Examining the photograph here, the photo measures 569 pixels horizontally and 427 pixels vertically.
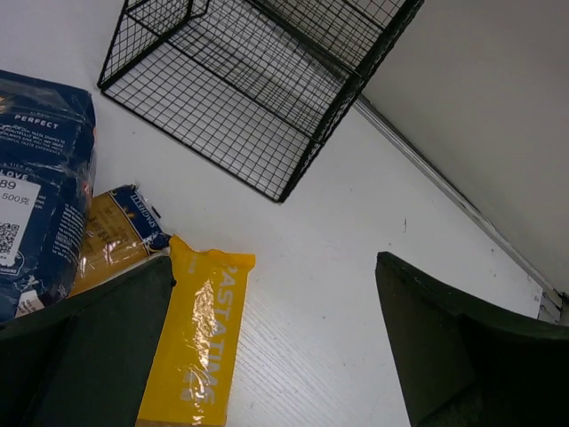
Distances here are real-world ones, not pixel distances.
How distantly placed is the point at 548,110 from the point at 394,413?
43.6cm

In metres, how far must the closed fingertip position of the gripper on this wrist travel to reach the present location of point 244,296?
0.199

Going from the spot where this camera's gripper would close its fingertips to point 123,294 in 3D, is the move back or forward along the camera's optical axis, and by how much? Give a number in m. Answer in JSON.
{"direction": "back", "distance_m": 0.045}

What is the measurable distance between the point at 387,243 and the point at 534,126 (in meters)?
0.267

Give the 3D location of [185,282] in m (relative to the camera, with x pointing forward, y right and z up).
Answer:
(0.319, -0.092, -0.060)

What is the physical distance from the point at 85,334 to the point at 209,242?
0.296 metres

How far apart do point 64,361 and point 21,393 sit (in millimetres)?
12

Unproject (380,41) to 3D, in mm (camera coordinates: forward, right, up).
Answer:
(435, 117, 218)

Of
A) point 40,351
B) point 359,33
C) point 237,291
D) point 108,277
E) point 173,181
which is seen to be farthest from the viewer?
point 359,33

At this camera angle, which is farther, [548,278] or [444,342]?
[548,278]

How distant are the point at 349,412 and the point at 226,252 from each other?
0.209 metres

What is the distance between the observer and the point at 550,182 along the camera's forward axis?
51.8cm

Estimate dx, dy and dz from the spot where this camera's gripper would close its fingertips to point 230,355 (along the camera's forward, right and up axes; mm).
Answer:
(157, -43, -102)

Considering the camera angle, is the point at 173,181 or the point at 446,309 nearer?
the point at 446,309

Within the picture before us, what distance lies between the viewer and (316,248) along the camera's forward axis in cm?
42.9

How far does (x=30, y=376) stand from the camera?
6.7 centimetres

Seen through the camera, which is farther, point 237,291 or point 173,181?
point 173,181

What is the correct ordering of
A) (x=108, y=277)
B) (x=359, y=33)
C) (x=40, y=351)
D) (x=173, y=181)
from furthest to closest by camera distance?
(x=359, y=33)
(x=173, y=181)
(x=108, y=277)
(x=40, y=351)

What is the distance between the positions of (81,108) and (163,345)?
0.217m

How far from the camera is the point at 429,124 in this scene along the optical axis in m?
0.581

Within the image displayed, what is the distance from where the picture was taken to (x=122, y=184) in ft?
1.204

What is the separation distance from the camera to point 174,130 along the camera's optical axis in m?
0.422

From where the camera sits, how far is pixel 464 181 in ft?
1.973

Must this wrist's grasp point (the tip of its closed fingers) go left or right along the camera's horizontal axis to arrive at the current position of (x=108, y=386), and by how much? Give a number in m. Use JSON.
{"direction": "left", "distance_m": 0.043}

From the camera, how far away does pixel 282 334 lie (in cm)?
36.5

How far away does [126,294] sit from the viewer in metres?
0.106

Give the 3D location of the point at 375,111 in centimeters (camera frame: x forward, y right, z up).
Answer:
(61.3, 15.6, 18.2)
